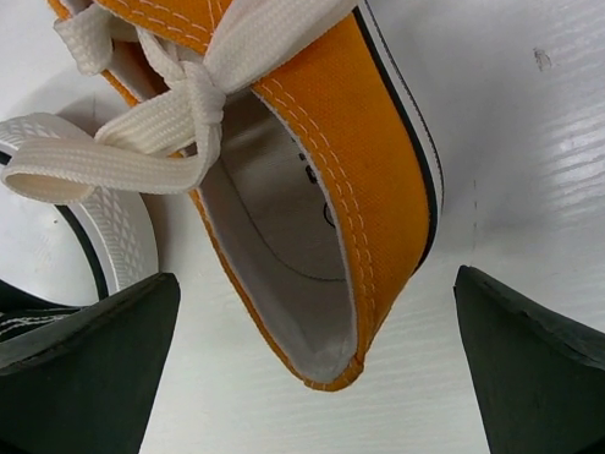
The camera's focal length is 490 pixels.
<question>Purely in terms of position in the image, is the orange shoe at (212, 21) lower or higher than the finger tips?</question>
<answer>higher</answer>
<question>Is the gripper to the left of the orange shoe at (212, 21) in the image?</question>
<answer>nope</answer>
